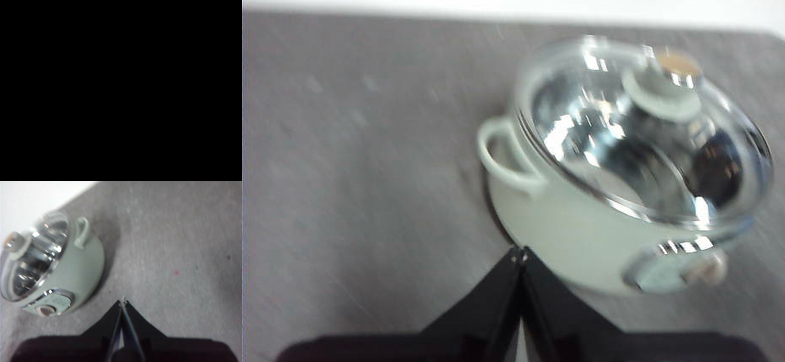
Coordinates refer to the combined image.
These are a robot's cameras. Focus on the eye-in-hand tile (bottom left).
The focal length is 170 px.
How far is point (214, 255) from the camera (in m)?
0.30
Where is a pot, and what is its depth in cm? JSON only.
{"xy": [71, 275], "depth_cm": 35.4}
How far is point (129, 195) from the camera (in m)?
0.52
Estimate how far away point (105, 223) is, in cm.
52.9
